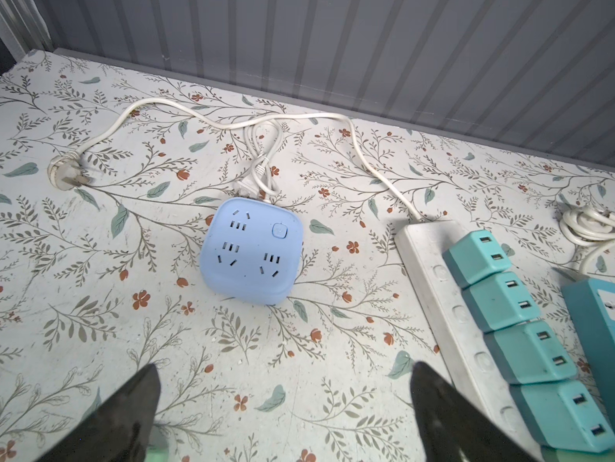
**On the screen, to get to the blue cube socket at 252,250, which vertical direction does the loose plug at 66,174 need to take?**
down

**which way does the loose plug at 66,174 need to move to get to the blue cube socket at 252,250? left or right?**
right

